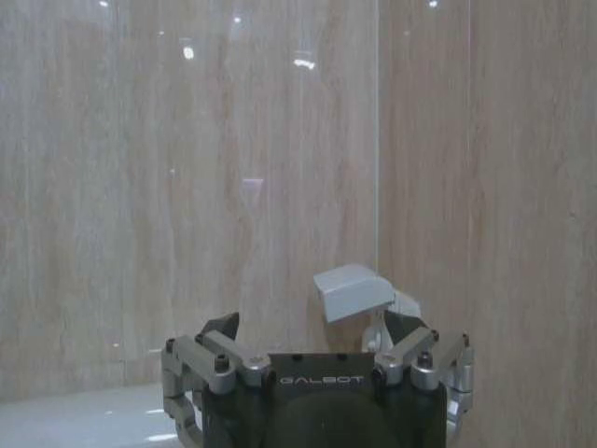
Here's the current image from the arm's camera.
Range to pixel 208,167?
0.521 meters.
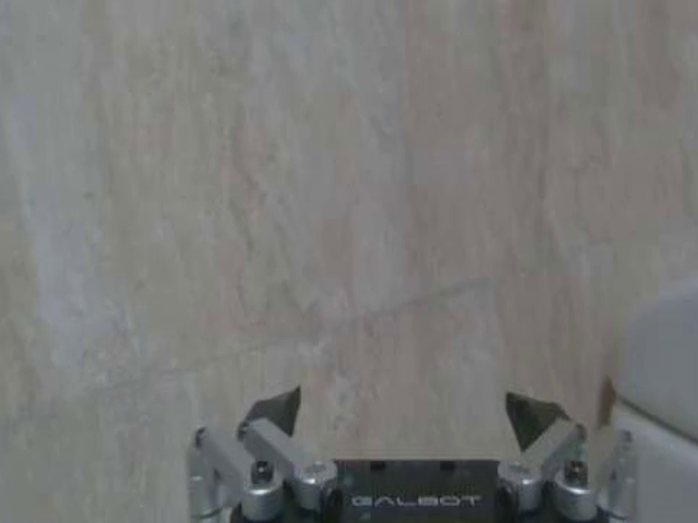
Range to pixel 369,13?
0.394 meters.
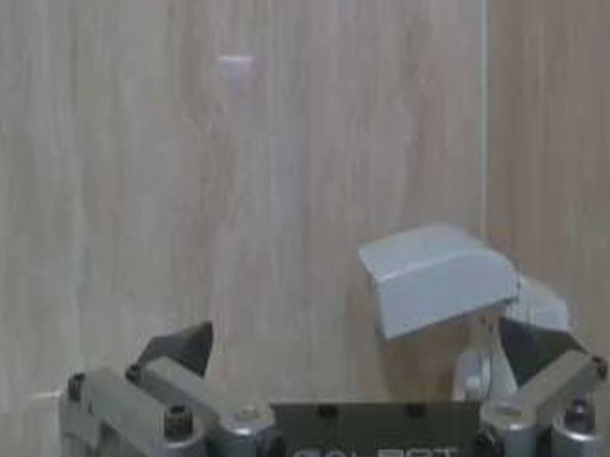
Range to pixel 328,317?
0.548 meters.
